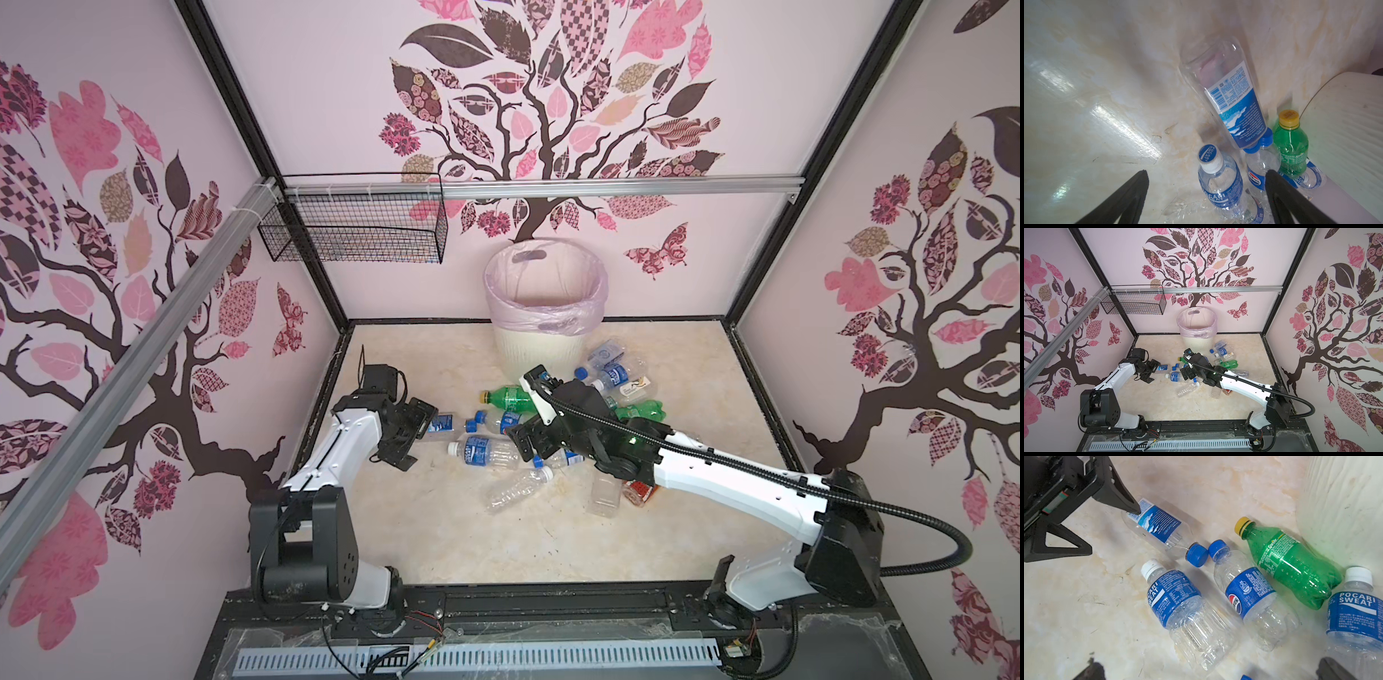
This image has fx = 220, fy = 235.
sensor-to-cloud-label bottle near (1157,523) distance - 0.337 m
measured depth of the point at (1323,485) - 0.250 m
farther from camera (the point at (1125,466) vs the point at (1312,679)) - The point at (1125,466)
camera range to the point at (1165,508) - 0.417 m
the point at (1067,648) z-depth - 0.336 m
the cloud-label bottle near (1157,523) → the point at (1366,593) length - 0.291 m
